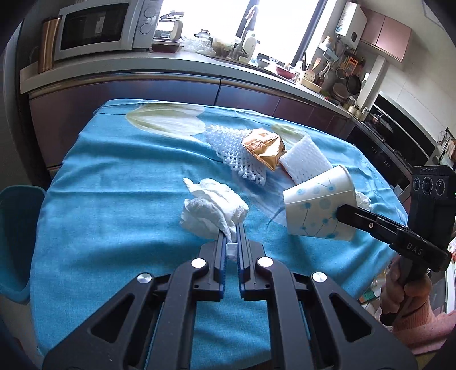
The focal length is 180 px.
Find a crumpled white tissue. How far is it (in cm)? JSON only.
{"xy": [212, 209], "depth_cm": 11.5}
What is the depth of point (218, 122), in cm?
34.1
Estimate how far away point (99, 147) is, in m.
0.188
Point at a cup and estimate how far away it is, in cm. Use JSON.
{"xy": [319, 207], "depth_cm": 15.7}
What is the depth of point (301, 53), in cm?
127.2
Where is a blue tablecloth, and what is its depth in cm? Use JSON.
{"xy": [114, 185], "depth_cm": 16.6}
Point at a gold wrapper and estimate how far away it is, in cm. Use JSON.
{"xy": [263, 149], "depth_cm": 25.4}
